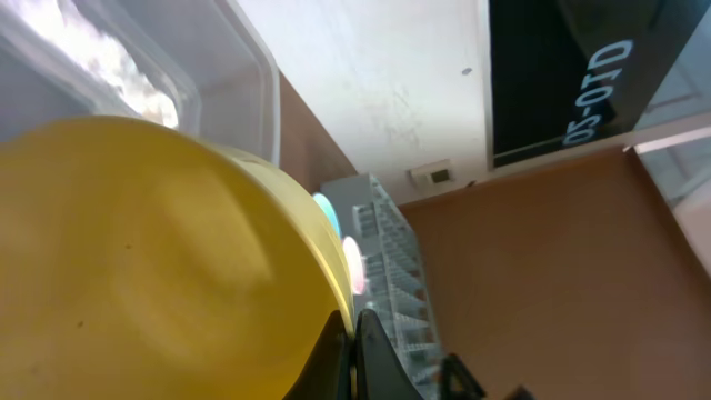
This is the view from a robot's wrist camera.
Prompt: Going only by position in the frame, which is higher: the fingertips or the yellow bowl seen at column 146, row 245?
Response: In the frame, the yellow bowl seen at column 146, row 245 appears higher than the fingertips.

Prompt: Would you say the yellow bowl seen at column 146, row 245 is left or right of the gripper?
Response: I'd say left.

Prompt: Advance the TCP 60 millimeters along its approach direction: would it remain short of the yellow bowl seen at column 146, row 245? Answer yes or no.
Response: No.

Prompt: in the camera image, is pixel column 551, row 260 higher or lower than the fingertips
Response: In the camera image, pixel column 551, row 260 appears higher than the fingertips.

